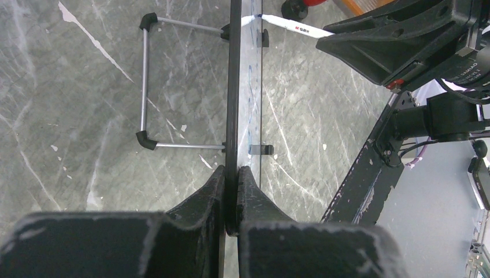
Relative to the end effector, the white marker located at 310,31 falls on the right.
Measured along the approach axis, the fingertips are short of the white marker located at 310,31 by 0.172 meters.
